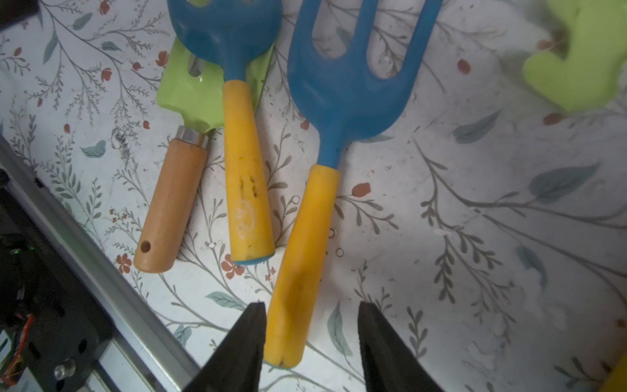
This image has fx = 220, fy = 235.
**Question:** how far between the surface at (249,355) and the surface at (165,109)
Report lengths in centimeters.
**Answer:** The straight-line distance between the surface at (249,355) and the surface at (165,109) is 17.2 cm.

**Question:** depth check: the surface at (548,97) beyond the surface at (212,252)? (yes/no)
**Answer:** No

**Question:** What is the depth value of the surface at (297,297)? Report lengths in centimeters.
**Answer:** The camera depth at the surface at (297,297) is 11.3 cm.

